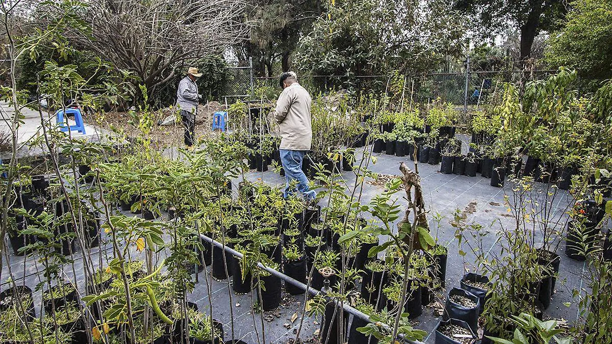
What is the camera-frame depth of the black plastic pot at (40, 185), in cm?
439.5
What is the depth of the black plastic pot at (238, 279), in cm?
280.5
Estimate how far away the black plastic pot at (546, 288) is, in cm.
259.8
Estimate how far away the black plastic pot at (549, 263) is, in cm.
277.3
